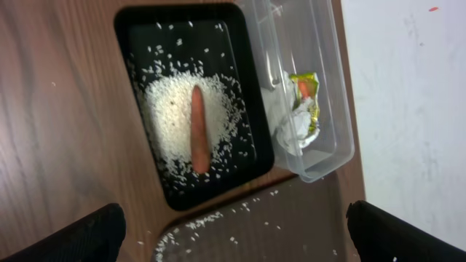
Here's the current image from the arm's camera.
Quick sanity check: is the black tray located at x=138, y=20 closer than 0.76 m to the end effector tips?
A. Yes
B. No
A.
